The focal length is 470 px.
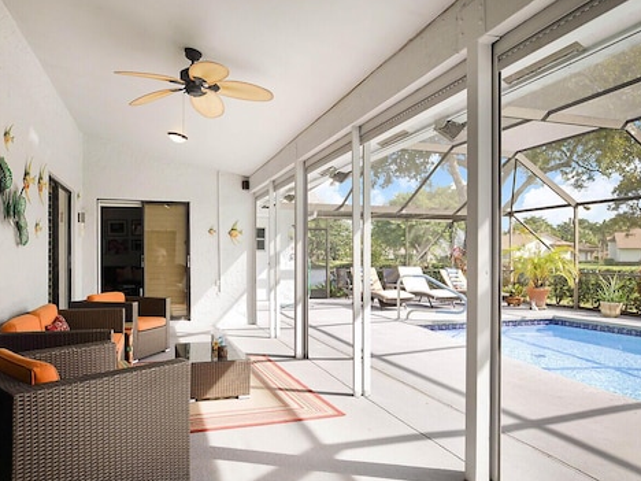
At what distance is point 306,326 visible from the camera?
5343mm

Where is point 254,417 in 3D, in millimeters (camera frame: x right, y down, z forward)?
(-482, 1276, 3318)

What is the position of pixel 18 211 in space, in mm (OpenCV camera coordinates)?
(-2498, -237, 3766)

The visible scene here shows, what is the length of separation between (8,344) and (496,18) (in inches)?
129

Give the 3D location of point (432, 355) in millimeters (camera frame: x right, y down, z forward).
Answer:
(1286, 1340, 5470)

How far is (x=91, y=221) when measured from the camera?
23.7 feet

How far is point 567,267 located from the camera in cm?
681

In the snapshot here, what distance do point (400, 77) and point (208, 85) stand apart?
1.36m

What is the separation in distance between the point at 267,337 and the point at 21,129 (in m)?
4.02

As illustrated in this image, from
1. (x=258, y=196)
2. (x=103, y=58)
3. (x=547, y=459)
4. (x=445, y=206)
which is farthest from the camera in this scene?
(x=445, y=206)

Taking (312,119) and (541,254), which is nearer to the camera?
(312,119)

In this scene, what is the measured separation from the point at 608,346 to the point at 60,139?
730 cm

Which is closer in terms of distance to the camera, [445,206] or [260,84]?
[260,84]

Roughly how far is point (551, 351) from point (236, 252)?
5016mm

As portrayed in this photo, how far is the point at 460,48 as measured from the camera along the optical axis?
2.60 meters

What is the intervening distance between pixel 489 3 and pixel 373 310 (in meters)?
8.01

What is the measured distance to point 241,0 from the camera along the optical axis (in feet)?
9.57

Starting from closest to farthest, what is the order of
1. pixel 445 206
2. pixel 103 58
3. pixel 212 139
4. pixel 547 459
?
pixel 547 459 < pixel 103 58 < pixel 212 139 < pixel 445 206

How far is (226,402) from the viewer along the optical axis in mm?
3652

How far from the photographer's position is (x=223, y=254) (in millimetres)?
8000

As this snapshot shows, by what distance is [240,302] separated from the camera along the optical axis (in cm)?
810

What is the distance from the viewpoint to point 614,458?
275cm

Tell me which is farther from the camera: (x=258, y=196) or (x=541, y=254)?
(x=258, y=196)
